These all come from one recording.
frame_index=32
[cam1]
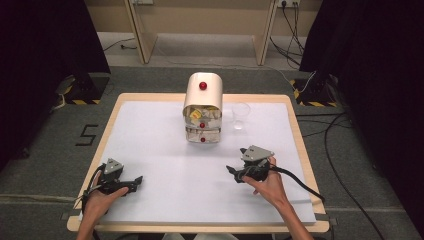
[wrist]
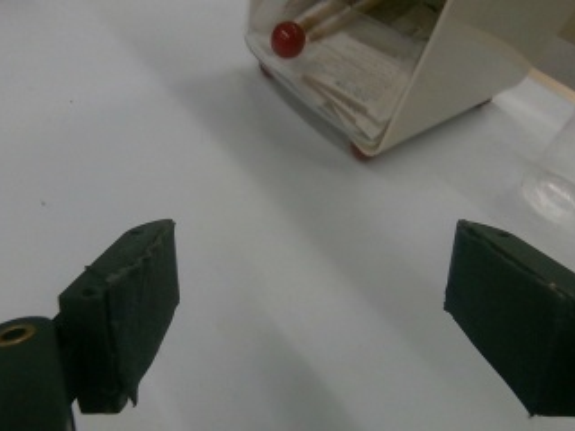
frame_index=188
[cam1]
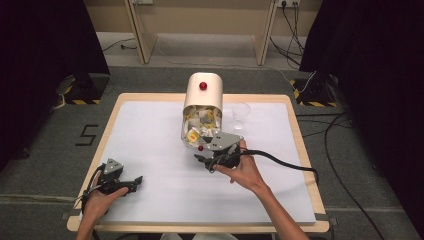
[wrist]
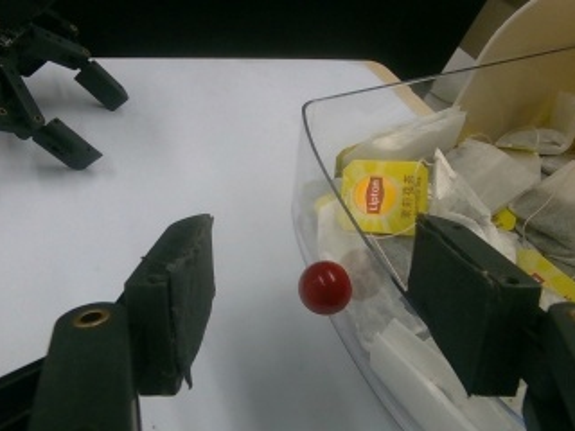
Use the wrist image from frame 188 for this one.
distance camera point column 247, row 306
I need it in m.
0.248 m
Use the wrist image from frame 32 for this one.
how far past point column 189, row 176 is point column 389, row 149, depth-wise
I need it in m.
0.042 m
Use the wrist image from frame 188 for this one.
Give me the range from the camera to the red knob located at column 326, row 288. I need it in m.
0.125 m
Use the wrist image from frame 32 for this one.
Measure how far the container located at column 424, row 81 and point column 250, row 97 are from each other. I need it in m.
0.114 m
